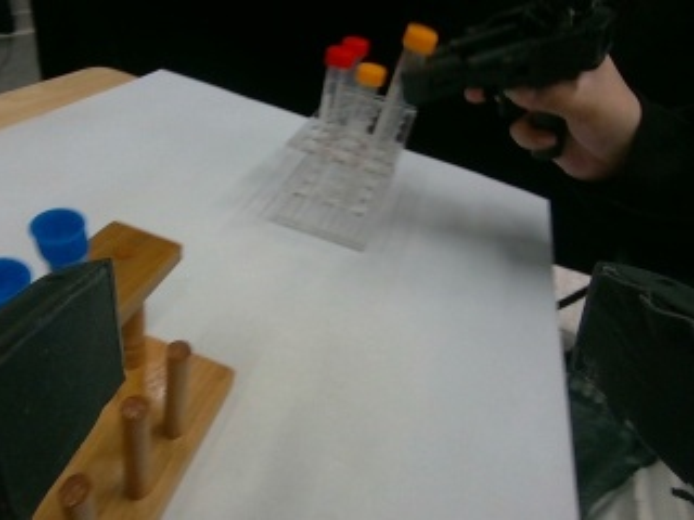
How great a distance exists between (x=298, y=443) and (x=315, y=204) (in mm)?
231

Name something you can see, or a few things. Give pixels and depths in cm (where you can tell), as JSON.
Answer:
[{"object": "held tube", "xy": [421, 40], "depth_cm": 32.0}, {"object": "clear rack", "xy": [332, 189]}]

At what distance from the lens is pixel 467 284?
383 mm

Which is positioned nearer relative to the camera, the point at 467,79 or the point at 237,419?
the point at 237,419

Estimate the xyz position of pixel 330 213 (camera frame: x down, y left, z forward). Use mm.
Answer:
(-41, 15, 412)

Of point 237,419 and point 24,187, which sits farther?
point 24,187

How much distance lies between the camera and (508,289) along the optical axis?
0.391 m

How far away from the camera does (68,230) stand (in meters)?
0.144

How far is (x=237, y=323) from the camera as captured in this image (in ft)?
0.947

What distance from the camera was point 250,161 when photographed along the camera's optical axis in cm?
45.7

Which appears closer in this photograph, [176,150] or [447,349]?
[447,349]

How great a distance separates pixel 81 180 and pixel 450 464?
338 millimetres

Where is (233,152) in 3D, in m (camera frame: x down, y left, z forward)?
(-0.107, 0.114, 0.462)

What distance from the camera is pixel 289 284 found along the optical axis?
12.98 inches

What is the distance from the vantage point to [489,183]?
547mm

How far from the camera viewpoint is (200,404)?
0.733 feet

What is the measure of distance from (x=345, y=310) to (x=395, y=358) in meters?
0.047

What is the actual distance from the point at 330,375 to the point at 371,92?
22.4cm
